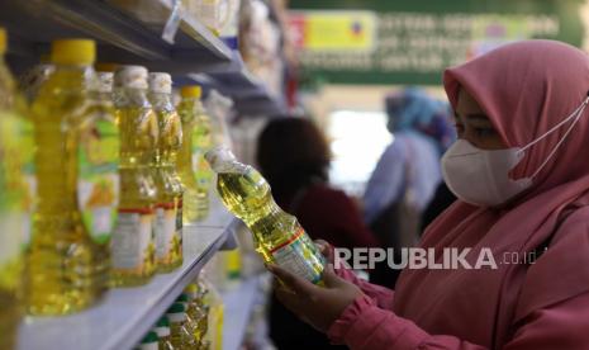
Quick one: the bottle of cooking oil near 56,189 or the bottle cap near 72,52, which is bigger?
the bottle of cooking oil

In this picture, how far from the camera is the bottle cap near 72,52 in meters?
1.015 metres

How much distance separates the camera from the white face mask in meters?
1.389 metres

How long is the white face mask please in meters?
0.216 metres

